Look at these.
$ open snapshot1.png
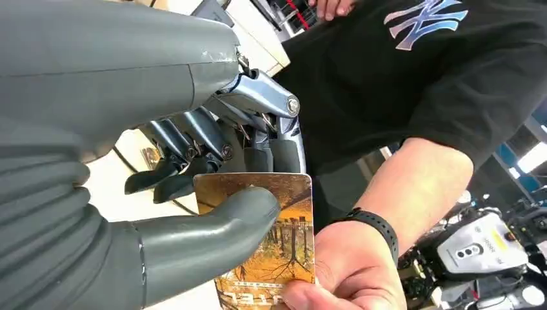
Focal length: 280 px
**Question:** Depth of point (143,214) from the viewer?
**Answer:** 0.382 meters

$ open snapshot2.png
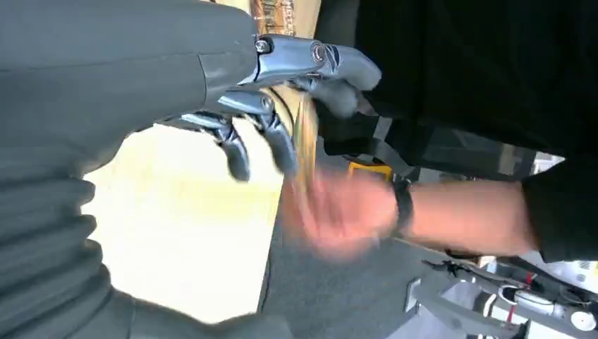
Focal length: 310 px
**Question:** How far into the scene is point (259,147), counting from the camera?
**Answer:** 0.463 meters

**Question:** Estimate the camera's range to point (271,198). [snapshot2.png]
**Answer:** 0.492 meters

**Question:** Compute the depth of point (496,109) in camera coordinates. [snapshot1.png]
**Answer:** 0.371 meters

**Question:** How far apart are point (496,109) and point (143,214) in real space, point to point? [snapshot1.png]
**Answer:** 0.497 meters

